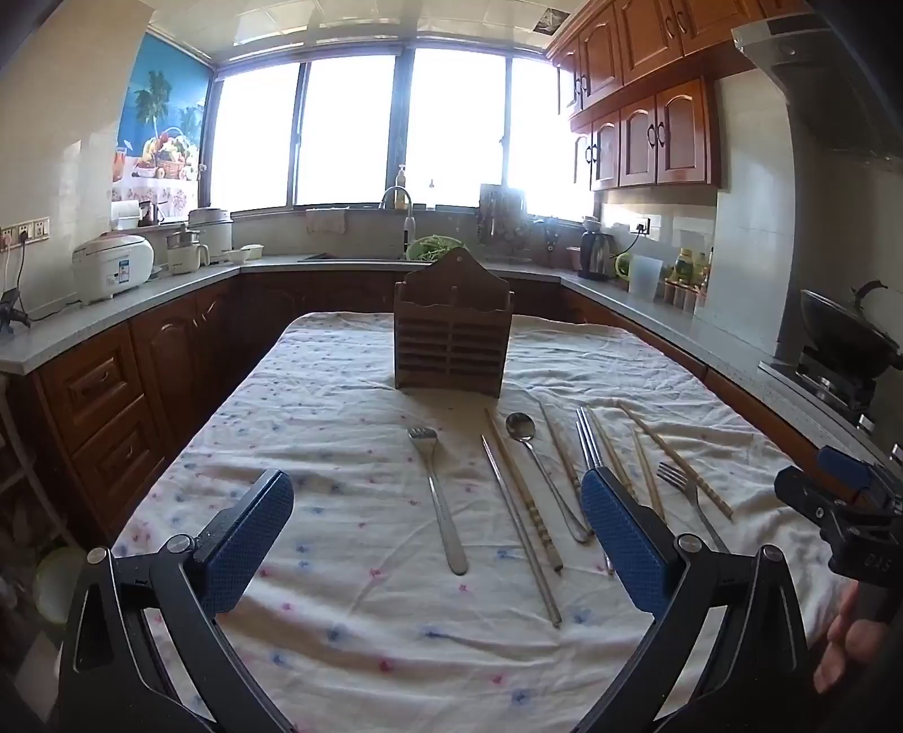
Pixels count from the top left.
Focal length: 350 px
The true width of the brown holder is fourteen centimetres.
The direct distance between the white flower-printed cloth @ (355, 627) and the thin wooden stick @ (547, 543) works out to fifteen centimetres.
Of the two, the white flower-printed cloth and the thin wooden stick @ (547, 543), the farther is the thin wooden stick.
